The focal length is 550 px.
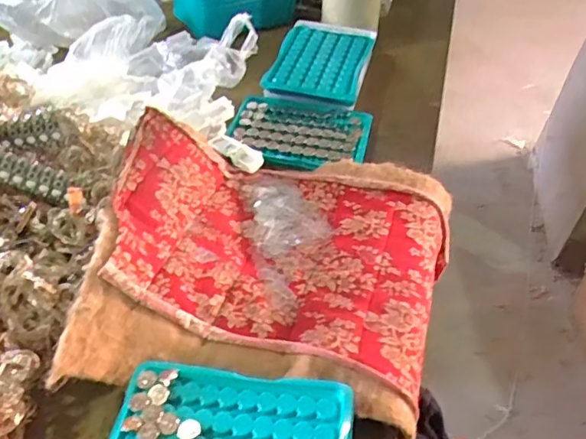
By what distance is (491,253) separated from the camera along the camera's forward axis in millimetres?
1397

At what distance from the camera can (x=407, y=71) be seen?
2.103 feet

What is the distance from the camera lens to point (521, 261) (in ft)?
4.475

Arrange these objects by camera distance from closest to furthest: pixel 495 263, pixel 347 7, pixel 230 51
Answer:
pixel 230 51, pixel 347 7, pixel 495 263

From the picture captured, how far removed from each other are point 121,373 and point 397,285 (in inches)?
7.81

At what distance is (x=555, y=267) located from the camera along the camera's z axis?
1355mm

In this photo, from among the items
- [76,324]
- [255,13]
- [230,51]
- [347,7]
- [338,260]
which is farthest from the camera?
[255,13]

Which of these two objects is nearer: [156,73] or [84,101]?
[84,101]

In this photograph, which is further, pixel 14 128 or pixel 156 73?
pixel 156 73

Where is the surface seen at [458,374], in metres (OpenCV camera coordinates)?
(0.338, 0.317, 1.126)

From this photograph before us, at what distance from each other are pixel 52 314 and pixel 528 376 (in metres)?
1.034

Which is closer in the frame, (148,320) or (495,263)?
(148,320)

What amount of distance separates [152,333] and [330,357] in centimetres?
11.4

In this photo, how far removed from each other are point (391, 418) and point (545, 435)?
2.889 feet

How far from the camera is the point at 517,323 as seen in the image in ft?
4.051

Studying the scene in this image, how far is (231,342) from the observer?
0.360 metres

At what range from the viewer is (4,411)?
310 millimetres

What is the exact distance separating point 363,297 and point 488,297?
3.232ft

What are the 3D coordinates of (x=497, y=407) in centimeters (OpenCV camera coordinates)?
(40.1, 36.9, 108.0)

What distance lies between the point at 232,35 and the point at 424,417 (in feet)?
1.367

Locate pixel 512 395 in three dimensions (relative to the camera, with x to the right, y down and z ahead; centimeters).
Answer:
(43.6, 35.1, 109.6)

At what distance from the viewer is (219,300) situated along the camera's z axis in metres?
0.384

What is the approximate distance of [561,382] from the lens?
110.4cm
